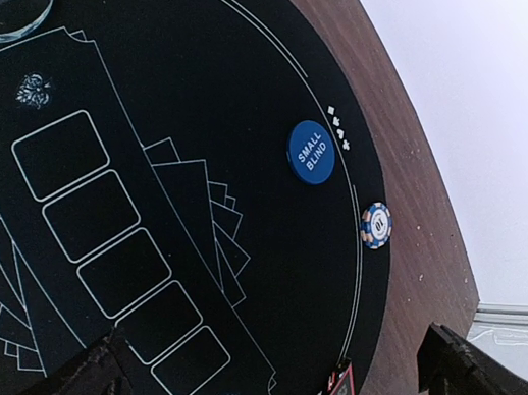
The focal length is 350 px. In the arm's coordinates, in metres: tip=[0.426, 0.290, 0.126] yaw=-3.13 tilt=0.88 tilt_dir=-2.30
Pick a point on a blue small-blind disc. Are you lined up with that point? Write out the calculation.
Blue small-blind disc: pixel (312, 153)
Spot straight below the gripper: (154, 298)
Offset right in the image ≈ 0.117 m
Offset up in the image ≈ 0.098 m
Image right, in the arm's axes = (cos(yaw), sin(yaw)) = (cos(-3.13), sin(-3.13)) = (-1.000, -0.012)
Image up, in the arm's axes = (-sin(yaw), cos(yaw)) = (0.012, -1.000)
Move = offset right × image right + offset up × image up = 0.117 × (-1.000, -0.012) + 0.098 × (0.012, -1.000) = (-0.116, -0.099) m
Goal = tip + move = (0.426, 0.290) + (-0.116, -0.099) = (0.310, 0.191) m
Length of the move = √((-0.116)² + (-0.099)²) = 0.153 m
Lined up (within 0.02 m)? 0.153 ≥ 0.02, so no
